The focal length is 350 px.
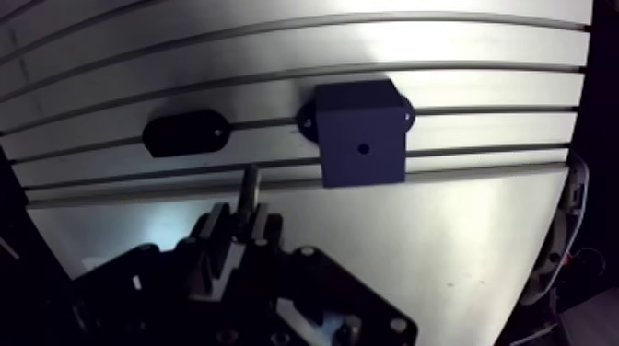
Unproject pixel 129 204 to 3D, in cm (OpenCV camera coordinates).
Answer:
(-23.0, 2.9, 41.8)

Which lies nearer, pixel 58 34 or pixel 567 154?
pixel 58 34

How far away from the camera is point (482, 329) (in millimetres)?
551

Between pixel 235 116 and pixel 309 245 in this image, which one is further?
pixel 309 245

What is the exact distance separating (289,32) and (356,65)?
7.2 centimetres

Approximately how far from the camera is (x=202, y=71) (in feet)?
1.085

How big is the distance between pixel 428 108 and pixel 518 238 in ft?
0.795

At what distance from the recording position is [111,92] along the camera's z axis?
34.4 centimetres

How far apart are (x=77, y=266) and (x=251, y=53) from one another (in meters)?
0.473

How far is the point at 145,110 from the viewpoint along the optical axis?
1.173 feet

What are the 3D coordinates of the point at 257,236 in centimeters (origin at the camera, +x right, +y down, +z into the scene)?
(-2.0, 2.2, 14.1)

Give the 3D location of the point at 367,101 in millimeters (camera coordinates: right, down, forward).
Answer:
(51, -68, 288)

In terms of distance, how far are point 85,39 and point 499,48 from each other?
438 mm

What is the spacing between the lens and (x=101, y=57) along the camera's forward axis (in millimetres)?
320

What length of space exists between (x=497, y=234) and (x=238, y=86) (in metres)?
0.375

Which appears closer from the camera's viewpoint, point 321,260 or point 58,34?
point 321,260

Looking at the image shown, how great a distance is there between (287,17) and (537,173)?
34.0 centimetres

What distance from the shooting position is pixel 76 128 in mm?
370

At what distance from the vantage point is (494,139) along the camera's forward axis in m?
0.357

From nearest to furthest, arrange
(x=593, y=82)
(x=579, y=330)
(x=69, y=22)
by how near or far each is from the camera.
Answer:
(x=69, y=22), (x=593, y=82), (x=579, y=330)

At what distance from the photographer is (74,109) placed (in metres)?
0.361

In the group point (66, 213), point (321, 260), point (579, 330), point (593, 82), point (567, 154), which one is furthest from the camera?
point (579, 330)

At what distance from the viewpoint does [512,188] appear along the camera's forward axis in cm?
38.1
